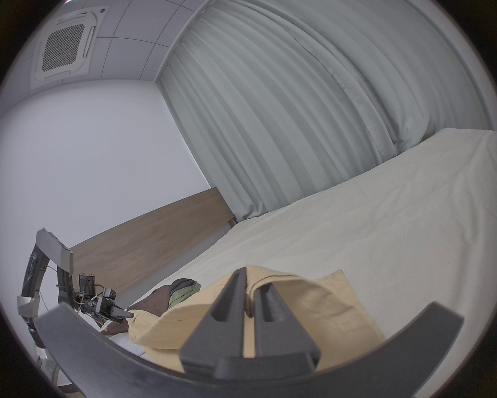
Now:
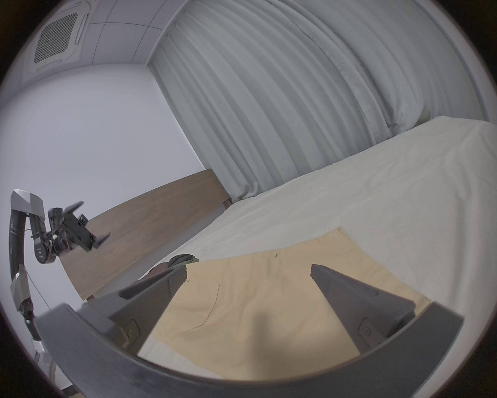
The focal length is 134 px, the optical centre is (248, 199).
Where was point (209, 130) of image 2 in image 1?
[215, 149]
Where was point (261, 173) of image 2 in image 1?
[266, 193]
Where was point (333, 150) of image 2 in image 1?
[338, 171]
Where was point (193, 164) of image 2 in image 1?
[199, 183]
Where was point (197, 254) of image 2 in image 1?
[200, 279]
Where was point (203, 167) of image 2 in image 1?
[209, 185]
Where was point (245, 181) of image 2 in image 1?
[250, 201]
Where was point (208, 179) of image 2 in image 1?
[213, 198]
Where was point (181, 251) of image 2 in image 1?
[184, 274]
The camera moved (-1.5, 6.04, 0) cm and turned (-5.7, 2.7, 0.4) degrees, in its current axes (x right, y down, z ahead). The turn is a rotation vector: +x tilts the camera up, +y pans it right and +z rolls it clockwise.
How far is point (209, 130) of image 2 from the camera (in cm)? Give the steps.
Same point in image 1: (215, 149)
Lens distortion: too large to triangulate
Estimated depth: about 119.2 cm
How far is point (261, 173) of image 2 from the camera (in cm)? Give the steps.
Same point in image 1: (266, 193)
Lens distortion: small
Corrected for the turn = (266, 193) rotated by (5.7, -2.7, -0.4) degrees = (260, 179)
Disparity in y = 179 - 173 = 6 px, too small to triangulate
Estimated depth: about 118.2 cm
